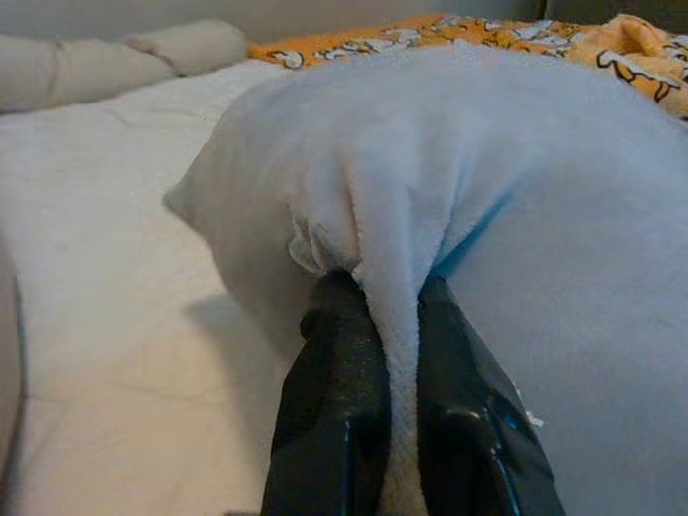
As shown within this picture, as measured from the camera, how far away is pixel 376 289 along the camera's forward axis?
74 mm

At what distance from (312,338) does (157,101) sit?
89.9 centimetres

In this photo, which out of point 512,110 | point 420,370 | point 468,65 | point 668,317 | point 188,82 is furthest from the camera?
point 188,82

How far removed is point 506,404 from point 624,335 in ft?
0.16

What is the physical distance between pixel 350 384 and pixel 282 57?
1230 mm

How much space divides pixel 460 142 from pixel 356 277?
0.05 m

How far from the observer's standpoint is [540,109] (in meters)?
0.14

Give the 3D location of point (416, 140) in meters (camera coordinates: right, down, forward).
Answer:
(0.015, -0.027, 0.101)

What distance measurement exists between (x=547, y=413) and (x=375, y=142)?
68mm

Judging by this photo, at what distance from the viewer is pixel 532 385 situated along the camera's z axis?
0.310 ft

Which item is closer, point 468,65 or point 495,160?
point 495,160

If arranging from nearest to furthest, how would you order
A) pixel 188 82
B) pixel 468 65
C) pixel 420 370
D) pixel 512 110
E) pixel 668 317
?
pixel 420 370 < pixel 668 317 < pixel 512 110 < pixel 468 65 < pixel 188 82

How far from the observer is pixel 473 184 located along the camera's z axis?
4.20 inches

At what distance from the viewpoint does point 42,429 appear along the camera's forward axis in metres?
0.26

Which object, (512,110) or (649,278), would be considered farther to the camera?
(512,110)

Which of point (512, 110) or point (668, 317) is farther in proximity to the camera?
point (512, 110)

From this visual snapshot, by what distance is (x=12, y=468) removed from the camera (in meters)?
0.24

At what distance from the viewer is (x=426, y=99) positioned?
12.8 centimetres

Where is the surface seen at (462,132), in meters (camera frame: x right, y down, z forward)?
(0.028, -0.032, 0.110)

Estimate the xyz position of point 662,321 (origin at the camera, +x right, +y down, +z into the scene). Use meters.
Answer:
(0.067, 0.013, 0.094)

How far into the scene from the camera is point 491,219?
0.11 m

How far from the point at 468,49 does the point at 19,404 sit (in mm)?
327

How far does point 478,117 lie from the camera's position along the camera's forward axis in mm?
121
